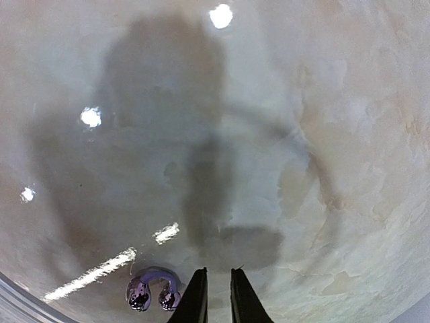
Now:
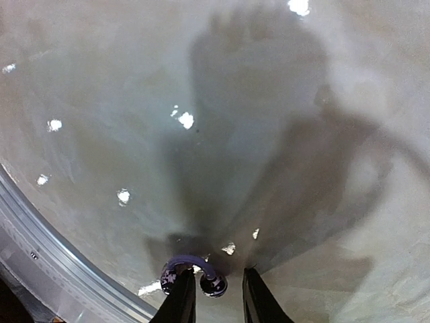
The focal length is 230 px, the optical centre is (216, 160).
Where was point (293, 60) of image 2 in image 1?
[149, 144]
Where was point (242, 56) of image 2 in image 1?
[111, 138]
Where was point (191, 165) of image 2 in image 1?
[78, 208]
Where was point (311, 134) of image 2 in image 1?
[162, 195]
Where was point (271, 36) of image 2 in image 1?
[134, 124]
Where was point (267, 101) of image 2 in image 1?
[129, 171]
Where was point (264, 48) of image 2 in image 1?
[127, 133]
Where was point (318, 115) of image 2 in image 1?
[167, 183]
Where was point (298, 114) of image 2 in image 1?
[152, 181]
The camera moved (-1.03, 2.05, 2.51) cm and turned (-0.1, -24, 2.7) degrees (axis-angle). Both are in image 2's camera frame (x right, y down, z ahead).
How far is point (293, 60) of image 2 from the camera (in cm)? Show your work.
Same point in image 1: (149, 144)
Lens distortion: too large to triangulate
Depth by eye ≈ 5.3 cm
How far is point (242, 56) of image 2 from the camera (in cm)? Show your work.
Same point in image 1: (111, 138)
Lens distortion: too large to triangulate
Depth by eye ≈ 5.6 cm
